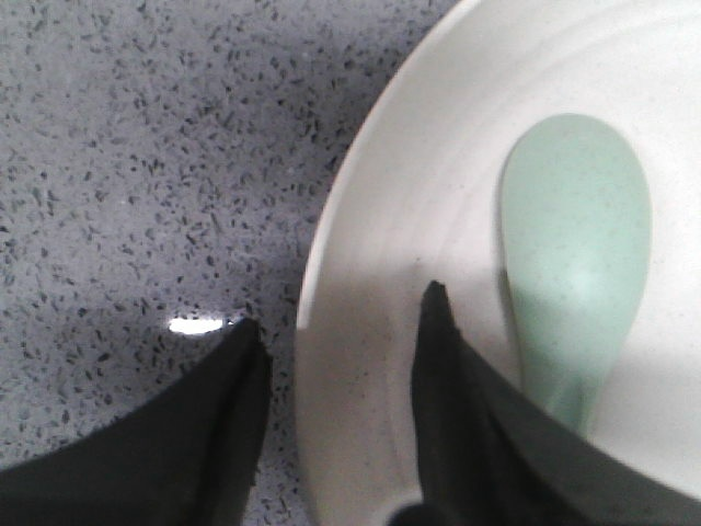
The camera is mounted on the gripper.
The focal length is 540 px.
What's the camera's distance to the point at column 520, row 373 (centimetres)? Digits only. 14.3
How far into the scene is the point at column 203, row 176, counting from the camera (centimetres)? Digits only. 14.5
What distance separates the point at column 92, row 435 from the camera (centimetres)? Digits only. 7.5
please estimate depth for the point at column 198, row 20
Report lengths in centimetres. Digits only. 14.6
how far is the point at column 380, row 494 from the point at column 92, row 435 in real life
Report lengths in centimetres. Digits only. 7.9
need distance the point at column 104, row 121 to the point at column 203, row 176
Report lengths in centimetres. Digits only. 3.0
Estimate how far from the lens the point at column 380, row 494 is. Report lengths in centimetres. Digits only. 13.2
